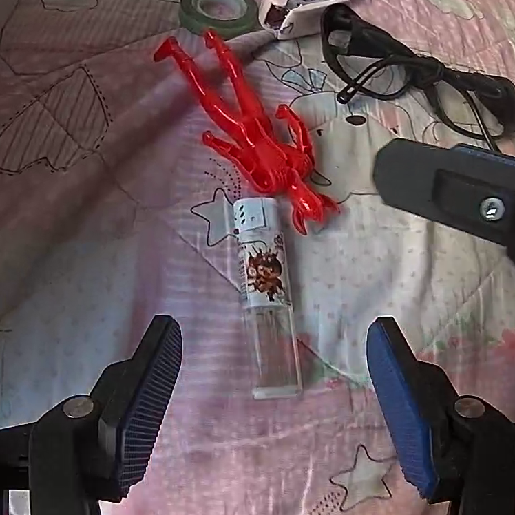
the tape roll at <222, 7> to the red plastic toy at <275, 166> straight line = 125 mm
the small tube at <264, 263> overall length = 81 mm
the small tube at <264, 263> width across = 18 mm
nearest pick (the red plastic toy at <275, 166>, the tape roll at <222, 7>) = the red plastic toy
